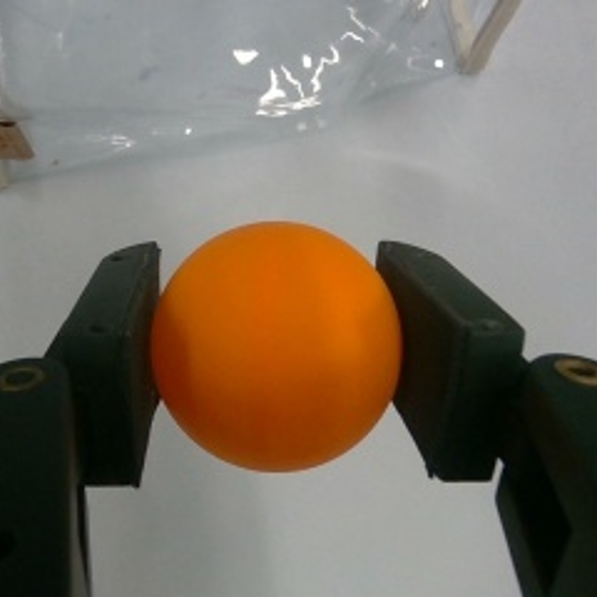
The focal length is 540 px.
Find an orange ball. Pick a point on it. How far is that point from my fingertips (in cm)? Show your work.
Where the fingertips would meet: at (273, 329), depth ~ 11.2 cm
Orange ball: at (277, 347), depth ~ 8.3 cm
Forward = object depth - fingertip depth = 8.3 - 11.2 = -2.9 cm
Right of the fingertips ~ -0.2 cm
Down from the fingertips ~ 0.1 cm
Total distance = sqrt(forward**2 + right**2 + down**2) = sqrt((-2.9)**2 + (-0.2)**2 + 0.1**2) = 2.9 cm
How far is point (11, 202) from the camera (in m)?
0.267
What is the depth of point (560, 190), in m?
0.264
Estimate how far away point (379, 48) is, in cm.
26.8
